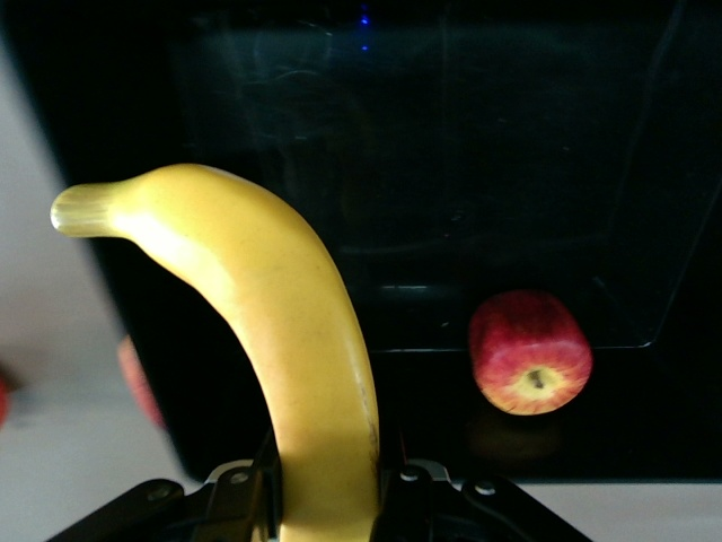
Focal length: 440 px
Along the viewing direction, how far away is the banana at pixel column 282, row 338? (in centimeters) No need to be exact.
11 cm, roughly.

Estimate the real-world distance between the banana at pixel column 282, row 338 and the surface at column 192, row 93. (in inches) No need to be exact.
About 7 in, straight-line.

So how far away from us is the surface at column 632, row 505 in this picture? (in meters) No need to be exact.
Roughly 0.42 m.

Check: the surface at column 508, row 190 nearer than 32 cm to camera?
yes

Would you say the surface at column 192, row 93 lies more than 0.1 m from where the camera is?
yes

